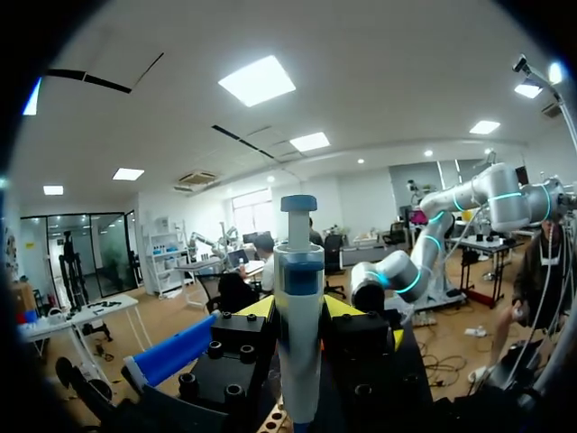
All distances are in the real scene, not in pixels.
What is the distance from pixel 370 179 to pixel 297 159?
2.358 metres

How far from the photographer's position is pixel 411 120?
2.393m

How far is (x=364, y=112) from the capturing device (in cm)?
226.2

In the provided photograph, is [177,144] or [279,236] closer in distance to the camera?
[177,144]

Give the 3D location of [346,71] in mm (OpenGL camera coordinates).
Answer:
(490, 1554, -1419)

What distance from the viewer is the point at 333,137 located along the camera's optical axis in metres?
3.096

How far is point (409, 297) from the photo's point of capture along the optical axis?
1.571 feet

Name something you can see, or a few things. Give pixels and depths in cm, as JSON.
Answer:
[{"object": "pipette", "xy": [297, 307], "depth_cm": 7.7}]

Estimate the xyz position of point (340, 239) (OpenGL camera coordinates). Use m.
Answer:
(0.668, -0.215, -2.971)

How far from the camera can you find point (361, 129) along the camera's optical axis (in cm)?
281.8

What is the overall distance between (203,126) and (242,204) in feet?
13.385

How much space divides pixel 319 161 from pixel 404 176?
2749 millimetres

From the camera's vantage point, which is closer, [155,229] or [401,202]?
[155,229]

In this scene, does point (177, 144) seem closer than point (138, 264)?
Yes

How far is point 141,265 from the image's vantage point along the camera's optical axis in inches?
139.63

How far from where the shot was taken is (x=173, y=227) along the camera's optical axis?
4318mm

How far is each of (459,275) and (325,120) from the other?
11.100ft

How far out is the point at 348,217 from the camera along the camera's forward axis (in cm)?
522.9
